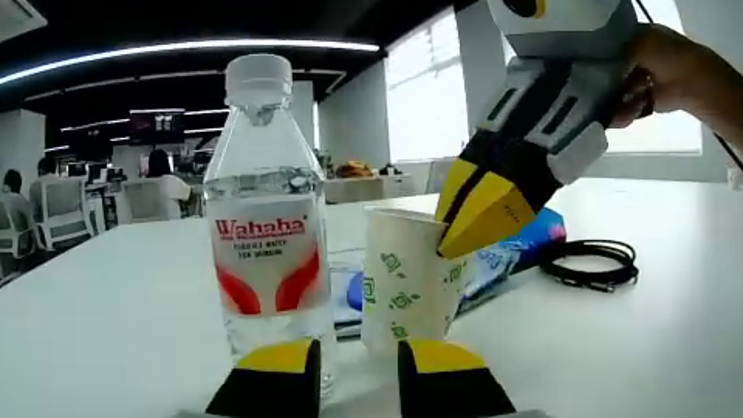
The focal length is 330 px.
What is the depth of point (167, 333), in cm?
21.4
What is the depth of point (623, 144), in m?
1.88
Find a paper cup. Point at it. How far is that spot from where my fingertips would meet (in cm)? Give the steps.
Where the fingertips would meet: pixel (362, 312), depth ≈ 12.4 cm
Paper cup: pixel (412, 287), depth ≈ 17.9 cm
Forward = object depth - fingertip depth = 17.9 - 12.4 = 5.5 cm
Right of the fingertips ≈ 2.7 cm
Down from the fingertips ≈ 0.7 cm
Total distance = √(forward² + right² + down²) = √(5.5² + 2.7² + 0.7²) = 6.2 cm
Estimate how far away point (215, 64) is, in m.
4.59
